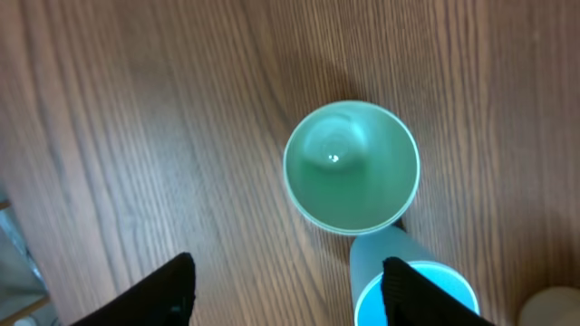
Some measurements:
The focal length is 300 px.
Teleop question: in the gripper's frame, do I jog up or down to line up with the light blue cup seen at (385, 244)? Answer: down
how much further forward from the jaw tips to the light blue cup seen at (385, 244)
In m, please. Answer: 0.100
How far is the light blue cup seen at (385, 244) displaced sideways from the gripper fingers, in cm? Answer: 7.1 to the right
